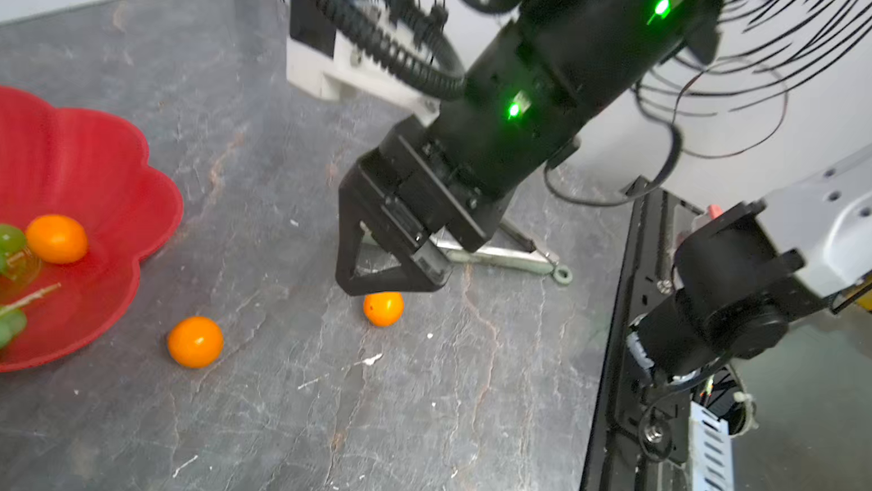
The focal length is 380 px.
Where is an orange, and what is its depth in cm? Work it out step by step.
Position in the image: (58, 244)
Endpoints: (56, 214), (56, 263)
Apparent span = 263 - 214 = 49 px
Actual span ≈ 3.2 cm
Distance from the camera = focal length · actual span / apparent span = 380 · 3.2 / 49 = 24.8 cm
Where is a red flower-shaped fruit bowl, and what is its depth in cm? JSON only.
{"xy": [9, 159], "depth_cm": 29.4}
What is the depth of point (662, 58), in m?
0.146
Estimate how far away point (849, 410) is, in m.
0.414
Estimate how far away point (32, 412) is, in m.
0.228
